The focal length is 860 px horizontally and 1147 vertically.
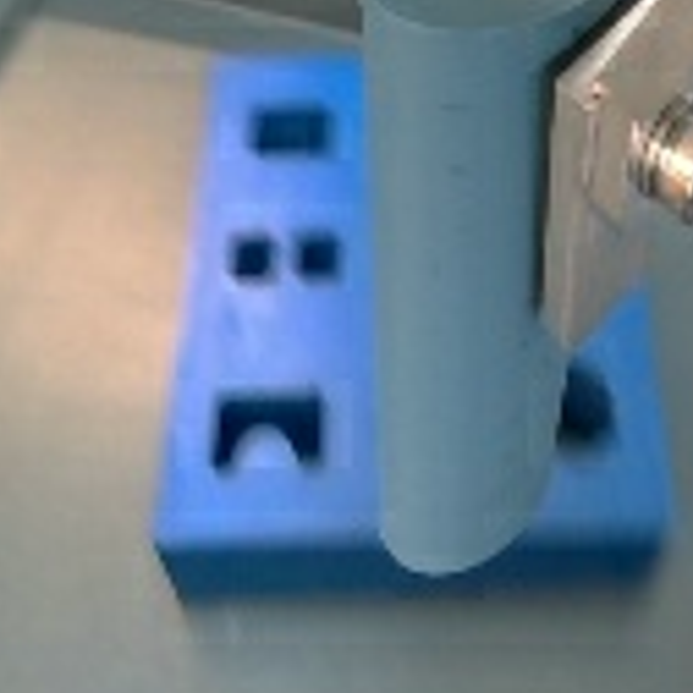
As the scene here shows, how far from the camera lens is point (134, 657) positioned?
0.41 meters

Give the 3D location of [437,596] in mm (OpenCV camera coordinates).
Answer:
(44, 90, 407)

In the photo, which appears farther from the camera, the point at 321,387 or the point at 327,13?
the point at 327,13

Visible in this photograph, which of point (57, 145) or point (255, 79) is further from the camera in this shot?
point (57, 145)

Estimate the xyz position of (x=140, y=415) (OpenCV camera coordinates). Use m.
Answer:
(-0.106, 0.027, 0.466)

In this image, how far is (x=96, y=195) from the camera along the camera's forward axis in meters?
0.54

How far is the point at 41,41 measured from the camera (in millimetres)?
597

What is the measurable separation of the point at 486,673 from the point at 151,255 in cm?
26.2

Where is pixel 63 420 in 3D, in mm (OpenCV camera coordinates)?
(-145, 29, 469)

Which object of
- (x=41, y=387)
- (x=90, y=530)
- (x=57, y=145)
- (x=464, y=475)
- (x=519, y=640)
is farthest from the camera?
(x=57, y=145)

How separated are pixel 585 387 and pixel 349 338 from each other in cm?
11.5

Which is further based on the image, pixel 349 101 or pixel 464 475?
pixel 349 101

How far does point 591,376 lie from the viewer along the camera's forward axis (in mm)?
399

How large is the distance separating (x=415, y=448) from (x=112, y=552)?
0.32 metres

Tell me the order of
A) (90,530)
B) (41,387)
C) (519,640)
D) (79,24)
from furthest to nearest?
1. (79,24)
2. (41,387)
3. (90,530)
4. (519,640)

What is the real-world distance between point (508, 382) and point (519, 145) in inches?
1.36

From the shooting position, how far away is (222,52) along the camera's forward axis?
1.908ft

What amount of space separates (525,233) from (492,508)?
47 millimetres

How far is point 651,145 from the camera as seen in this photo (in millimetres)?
103

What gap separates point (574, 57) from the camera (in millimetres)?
111

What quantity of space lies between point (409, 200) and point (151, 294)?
0.39 metres

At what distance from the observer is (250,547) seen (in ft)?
1.24

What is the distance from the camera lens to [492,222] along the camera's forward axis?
122mm
